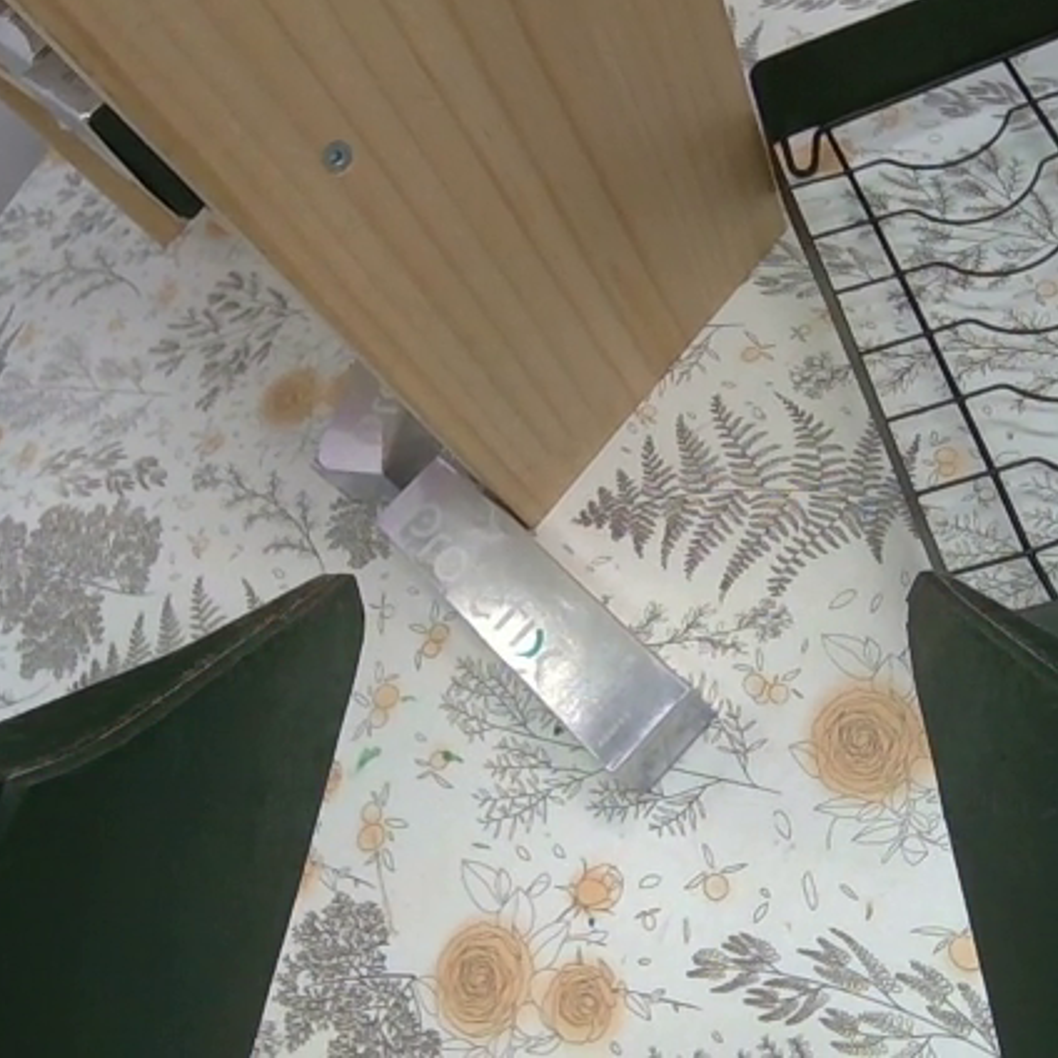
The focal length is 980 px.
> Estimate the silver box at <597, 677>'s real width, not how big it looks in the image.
41 mm
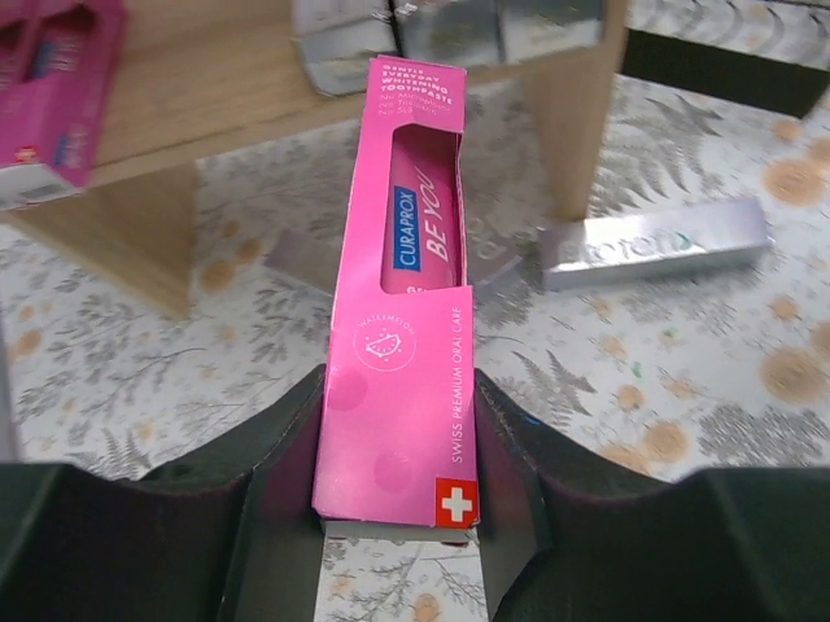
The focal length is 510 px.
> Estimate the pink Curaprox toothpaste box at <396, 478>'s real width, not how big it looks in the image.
36 mm
